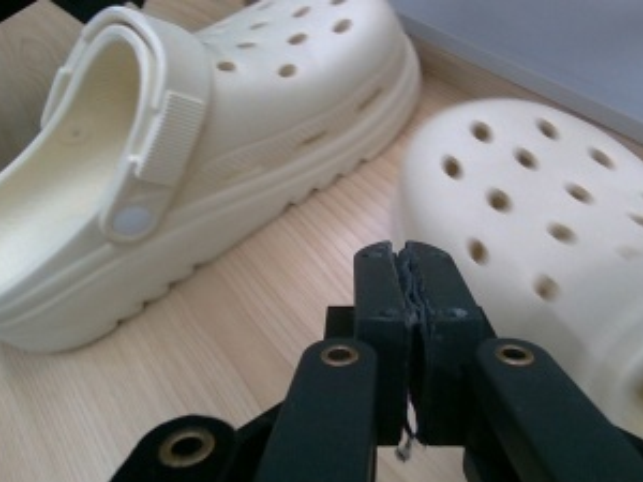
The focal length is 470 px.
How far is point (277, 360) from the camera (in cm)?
21.3
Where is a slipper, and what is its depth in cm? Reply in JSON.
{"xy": [208, 123], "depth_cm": 19.6}
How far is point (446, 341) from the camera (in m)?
0.077
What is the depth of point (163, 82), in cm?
17.7
